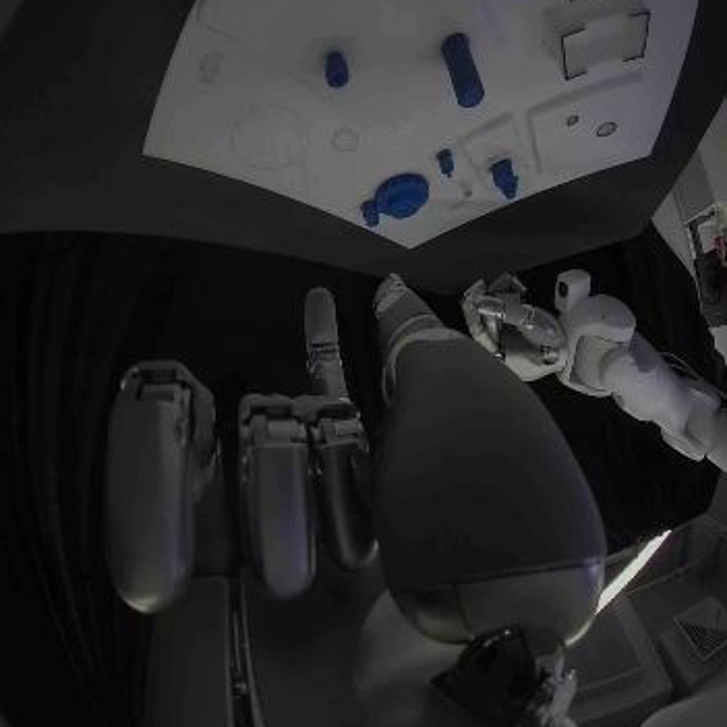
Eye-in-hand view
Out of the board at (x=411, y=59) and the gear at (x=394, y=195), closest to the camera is the board.
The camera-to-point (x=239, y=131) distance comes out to 17.2 cm.
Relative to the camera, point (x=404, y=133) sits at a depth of 20.8 cm.
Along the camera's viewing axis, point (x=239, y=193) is 24.2 cm out.
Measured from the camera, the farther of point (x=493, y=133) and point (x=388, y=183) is point (x=388, y=183).
